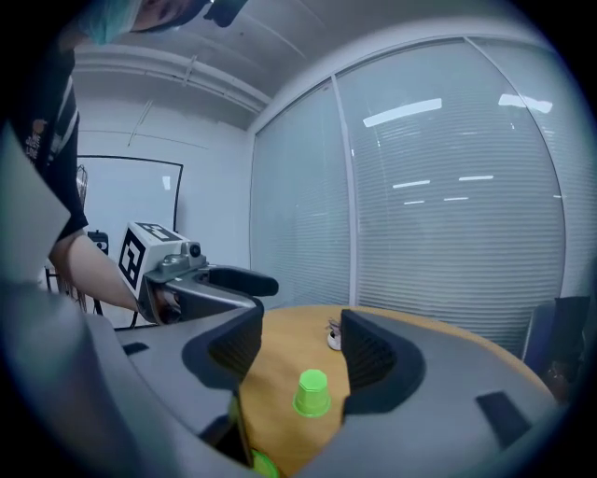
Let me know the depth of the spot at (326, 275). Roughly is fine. 81 cm
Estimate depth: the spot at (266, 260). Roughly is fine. 123 cm
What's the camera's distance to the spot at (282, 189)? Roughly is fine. 109 cm
